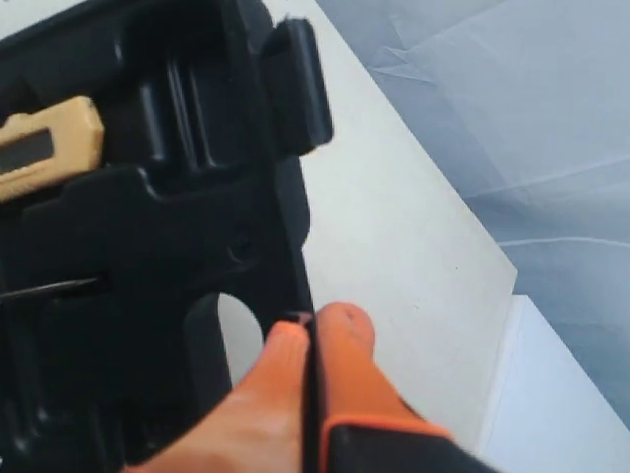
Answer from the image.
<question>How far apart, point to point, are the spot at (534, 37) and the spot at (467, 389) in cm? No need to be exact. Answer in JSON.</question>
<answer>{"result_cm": 35}</answer>
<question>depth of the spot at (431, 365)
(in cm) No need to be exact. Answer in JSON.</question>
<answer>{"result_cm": 48}</answer>
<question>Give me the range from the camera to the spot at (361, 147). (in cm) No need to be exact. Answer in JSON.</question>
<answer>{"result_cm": 45}</answer>
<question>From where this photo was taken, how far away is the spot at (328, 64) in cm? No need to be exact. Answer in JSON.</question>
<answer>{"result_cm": 43}</answer>
